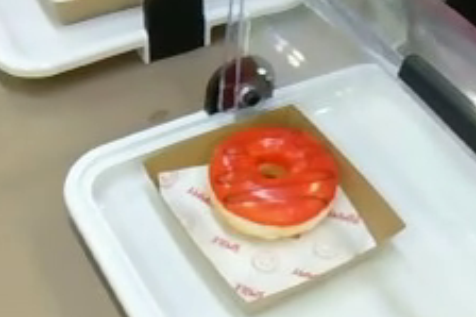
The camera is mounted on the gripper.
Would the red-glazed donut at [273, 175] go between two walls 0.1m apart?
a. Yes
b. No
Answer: a
